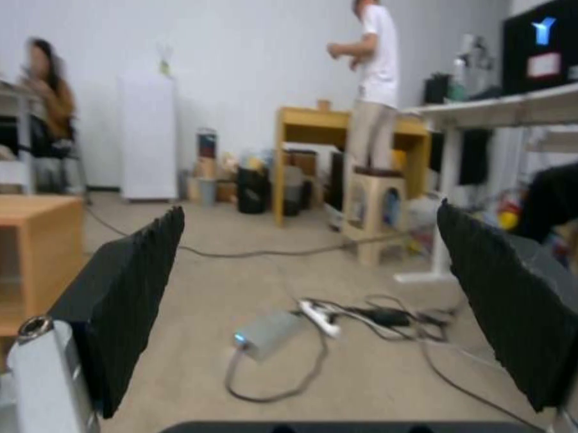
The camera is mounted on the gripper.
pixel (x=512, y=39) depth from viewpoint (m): 1.25
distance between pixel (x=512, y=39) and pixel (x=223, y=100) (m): 3.12
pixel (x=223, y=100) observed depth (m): 3.82
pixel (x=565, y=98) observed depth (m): 1.04
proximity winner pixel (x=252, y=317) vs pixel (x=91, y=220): pixel (x=252, y=317)
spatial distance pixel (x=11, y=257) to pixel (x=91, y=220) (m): 1.63
